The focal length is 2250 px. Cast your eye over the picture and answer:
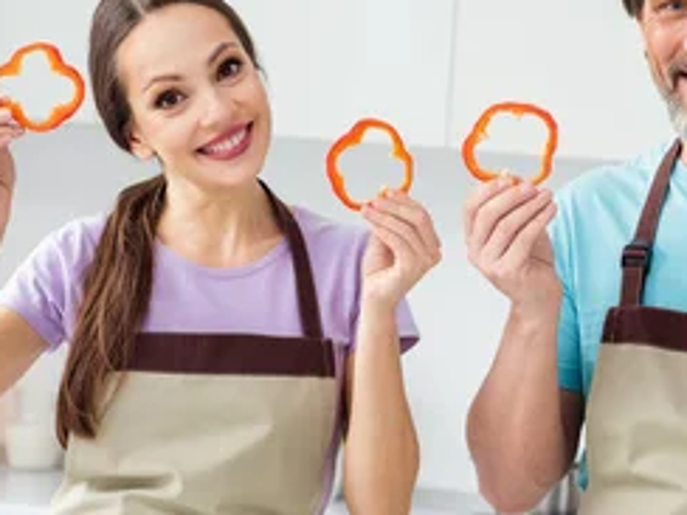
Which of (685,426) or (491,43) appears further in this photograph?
(491,43)

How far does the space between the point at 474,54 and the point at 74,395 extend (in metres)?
1.49

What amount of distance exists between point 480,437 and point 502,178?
0.29 meters

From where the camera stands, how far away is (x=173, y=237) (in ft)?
8.44

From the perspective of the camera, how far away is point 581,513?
2.42 m

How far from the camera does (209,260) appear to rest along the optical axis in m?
2.56

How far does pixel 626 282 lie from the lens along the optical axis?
7.98 feet

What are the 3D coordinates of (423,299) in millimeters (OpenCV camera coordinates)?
(152, 80, 4283)

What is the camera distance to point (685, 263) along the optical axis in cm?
243

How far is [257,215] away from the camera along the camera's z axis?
2572mm

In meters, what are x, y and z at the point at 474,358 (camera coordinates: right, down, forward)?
(0.25, 0.19, 4.23)

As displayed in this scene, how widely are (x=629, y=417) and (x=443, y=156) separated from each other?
187 centimetres

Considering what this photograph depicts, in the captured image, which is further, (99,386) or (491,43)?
(491,43)

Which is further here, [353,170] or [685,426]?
[353,170]

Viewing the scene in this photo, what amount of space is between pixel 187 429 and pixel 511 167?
5.29ft

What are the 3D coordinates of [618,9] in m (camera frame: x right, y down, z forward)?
(0.45, -0.41, 3.73)

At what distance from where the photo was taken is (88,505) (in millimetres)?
2486

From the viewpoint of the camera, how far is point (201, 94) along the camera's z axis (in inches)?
97.6

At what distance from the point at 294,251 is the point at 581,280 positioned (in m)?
0.33

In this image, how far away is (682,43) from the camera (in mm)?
2352

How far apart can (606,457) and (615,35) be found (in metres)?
1.47
